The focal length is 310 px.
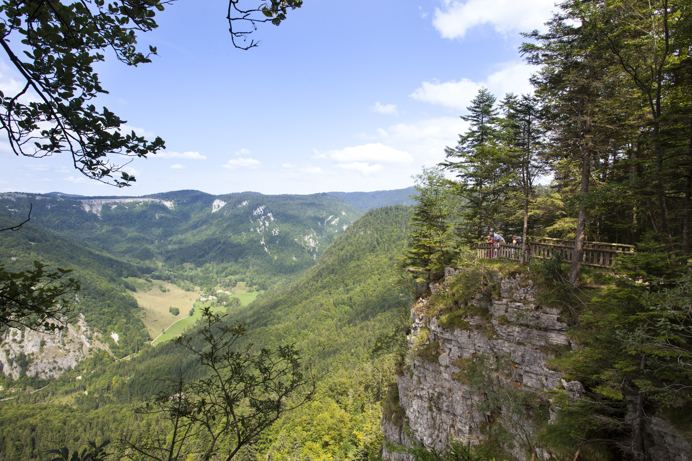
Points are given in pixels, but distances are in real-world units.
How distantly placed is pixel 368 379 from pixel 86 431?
65359mm

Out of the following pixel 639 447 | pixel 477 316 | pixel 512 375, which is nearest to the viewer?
pixel 639 447

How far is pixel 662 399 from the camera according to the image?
701 cm

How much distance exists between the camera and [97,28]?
378 cm

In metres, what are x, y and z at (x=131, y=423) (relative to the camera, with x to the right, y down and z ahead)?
(-45.94, 41.26, 66.25)

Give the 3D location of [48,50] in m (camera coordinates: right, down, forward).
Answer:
(-3.41, -2.06, 3.55)

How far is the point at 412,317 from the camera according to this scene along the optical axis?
18719mm

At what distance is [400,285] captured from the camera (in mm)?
21750

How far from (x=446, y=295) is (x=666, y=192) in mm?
9847

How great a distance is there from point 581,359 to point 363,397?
41.2 meters

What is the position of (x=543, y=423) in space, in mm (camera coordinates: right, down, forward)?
(6838, 6691, 10742)

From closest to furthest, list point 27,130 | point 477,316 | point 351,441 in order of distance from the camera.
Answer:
point 27,130, point 477,316, point 351,441

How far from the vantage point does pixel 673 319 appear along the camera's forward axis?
7621 mm

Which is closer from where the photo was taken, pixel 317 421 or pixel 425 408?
pixel 425 408

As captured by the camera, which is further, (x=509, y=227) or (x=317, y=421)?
(x=317, y=421)

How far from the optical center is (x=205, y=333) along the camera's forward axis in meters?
5.32

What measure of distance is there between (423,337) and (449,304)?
2.67 m

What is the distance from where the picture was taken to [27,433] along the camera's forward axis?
6644 cm

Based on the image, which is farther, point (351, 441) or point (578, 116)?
point (351, 441)

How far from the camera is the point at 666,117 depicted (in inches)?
345

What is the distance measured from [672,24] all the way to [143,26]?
1378 centimetres

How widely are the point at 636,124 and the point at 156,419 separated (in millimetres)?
77929

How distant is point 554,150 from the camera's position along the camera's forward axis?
12258mm
